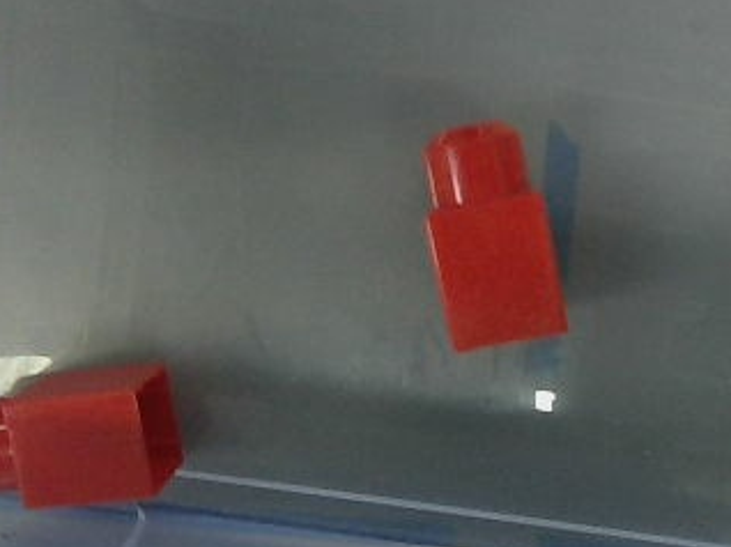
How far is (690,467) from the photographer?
0.31 meters

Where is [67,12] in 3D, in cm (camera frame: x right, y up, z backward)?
(-8.4, 7.4, -31.4)

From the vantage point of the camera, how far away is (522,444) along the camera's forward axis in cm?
31.8

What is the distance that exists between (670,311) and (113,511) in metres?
0.18

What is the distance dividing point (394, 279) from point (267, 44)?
76mm

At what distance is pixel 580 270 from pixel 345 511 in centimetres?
10.3

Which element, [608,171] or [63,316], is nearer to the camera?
[608,171]

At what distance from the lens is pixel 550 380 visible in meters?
0.31

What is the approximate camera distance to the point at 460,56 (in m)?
0.30

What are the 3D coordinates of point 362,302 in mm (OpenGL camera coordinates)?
(-1, -9, -317)

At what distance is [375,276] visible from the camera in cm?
31.5

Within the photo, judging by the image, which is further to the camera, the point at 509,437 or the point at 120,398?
the point at 509,437

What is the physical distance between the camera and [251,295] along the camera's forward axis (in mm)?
320

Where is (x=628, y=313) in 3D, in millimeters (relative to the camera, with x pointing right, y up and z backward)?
(78, -12, -309)

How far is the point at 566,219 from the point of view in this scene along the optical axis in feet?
1.01

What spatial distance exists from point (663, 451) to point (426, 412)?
73 mm

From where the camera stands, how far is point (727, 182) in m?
0.30

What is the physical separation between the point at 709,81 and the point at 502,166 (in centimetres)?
7.1

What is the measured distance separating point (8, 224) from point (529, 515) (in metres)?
0.18

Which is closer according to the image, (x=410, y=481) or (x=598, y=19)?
(x=598, y=19)

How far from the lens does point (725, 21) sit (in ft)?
0.96
